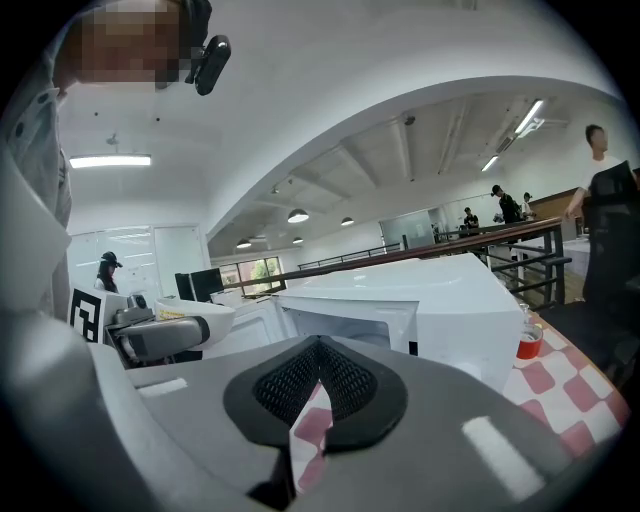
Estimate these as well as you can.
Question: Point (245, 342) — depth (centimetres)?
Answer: Roughly 32.2cm from the viewpoint.

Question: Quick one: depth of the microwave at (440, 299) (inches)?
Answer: Depth: 5.1in.

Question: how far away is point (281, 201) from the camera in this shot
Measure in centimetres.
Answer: 481.9cm or so.

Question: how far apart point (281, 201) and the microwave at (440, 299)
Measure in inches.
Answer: It's about 207.4in.

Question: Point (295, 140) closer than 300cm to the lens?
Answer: Yes

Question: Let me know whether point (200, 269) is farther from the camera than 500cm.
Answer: No

